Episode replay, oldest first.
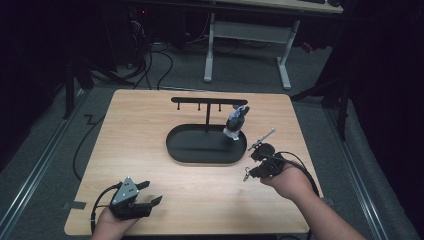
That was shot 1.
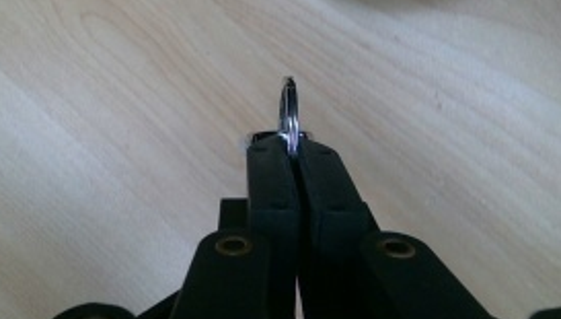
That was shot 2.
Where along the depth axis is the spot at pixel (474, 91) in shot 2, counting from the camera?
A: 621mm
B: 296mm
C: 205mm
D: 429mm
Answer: C: 205mm
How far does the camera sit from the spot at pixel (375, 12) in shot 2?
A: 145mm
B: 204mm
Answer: B: 204mm
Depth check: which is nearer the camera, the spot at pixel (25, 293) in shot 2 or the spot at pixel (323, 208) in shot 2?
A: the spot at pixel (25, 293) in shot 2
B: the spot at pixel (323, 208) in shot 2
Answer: B: the spot at pixel (323, 208) in shot 2
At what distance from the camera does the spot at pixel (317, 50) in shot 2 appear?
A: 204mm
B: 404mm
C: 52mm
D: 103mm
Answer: A: 204mm
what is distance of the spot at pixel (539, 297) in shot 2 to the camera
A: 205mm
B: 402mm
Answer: A: 205mm
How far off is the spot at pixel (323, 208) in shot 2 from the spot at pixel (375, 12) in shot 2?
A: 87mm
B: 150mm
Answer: B: 150mm
